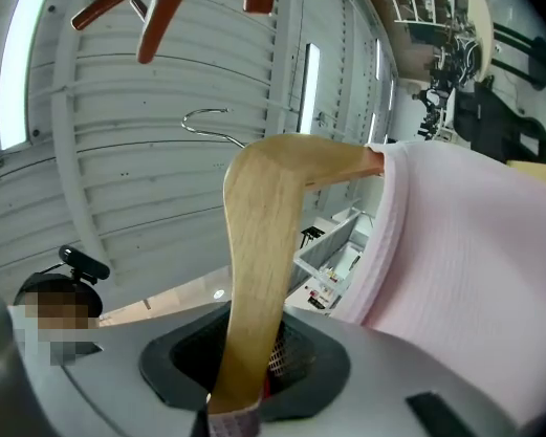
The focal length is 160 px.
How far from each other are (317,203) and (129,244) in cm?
350.2

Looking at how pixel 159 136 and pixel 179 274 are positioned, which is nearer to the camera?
pixel 159 136

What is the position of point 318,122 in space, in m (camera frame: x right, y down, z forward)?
(0.616, -1.249, 1.889)

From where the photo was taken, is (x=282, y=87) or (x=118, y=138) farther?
(x=282, y=87)

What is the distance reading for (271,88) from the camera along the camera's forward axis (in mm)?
1561

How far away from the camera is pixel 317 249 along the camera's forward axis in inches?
58.54

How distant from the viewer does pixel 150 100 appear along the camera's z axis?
2.764ft

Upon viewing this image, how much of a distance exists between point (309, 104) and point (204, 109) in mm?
1160

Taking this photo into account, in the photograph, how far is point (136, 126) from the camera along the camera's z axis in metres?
0.855

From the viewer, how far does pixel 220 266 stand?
6.671 ft

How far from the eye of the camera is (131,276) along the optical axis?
3.939 feet

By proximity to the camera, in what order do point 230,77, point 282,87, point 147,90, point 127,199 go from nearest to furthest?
point 147,90
point 127,199
point 230,77
point 282,87

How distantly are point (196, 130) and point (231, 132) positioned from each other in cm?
39.1

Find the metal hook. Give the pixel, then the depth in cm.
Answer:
(203,133), 124.8 cm

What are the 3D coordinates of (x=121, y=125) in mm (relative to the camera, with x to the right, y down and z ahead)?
(-1113, -727, 762)

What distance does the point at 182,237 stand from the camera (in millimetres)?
1555

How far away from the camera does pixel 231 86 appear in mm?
1266

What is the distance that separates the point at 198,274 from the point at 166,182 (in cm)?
117.3
